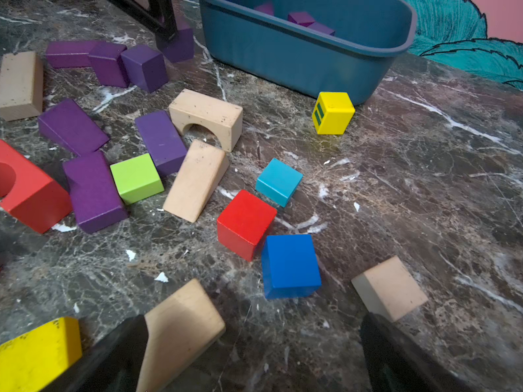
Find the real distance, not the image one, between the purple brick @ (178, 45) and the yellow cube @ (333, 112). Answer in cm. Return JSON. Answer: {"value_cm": 17.8}
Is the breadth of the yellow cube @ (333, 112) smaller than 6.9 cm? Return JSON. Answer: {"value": true}
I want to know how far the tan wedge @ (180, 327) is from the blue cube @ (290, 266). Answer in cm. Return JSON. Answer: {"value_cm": 6.6}
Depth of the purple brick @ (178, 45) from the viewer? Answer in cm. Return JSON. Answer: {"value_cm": 23.9}
